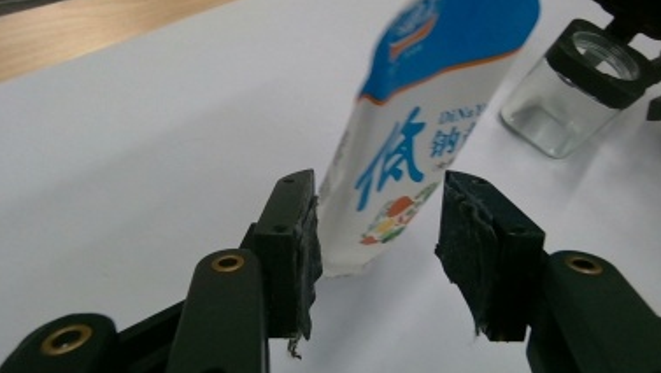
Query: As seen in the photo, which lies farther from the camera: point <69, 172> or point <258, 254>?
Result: point <69, 172>
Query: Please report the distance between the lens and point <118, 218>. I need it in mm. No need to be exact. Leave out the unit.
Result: 209
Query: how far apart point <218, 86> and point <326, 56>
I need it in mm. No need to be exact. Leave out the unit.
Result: 103
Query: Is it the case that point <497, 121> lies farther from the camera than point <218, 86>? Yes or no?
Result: Yes
